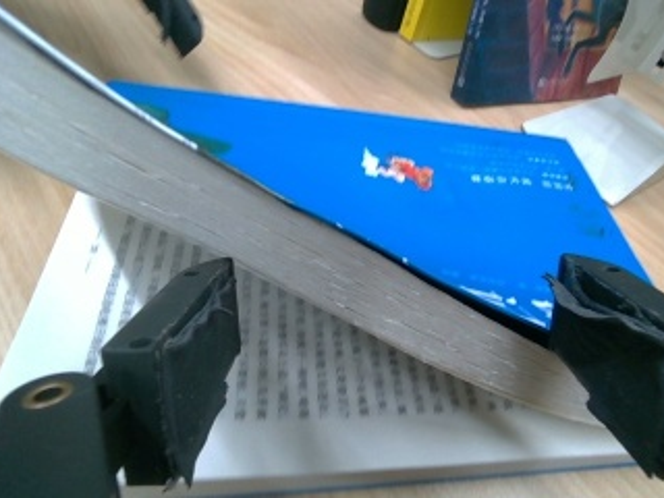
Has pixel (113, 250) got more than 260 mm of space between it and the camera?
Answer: no
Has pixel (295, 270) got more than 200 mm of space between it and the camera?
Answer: no
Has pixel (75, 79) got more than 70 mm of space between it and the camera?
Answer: yes
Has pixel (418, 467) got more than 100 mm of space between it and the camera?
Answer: yes
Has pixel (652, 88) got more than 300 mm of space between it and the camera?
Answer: yes
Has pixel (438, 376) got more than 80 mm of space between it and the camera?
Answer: yes
